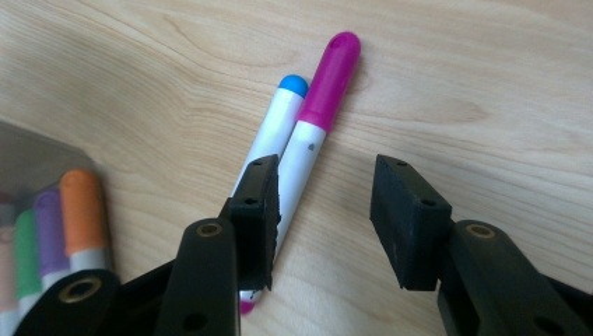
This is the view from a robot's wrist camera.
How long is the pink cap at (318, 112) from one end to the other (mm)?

Maybe 45 mm.

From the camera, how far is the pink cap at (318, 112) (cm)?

That's 13.4 cm.

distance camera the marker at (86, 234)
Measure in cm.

Depth: 15.9 cm.

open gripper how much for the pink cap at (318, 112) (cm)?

Approximately 1.4 cm.

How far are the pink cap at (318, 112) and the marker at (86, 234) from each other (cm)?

Looks like 13.6 cm.

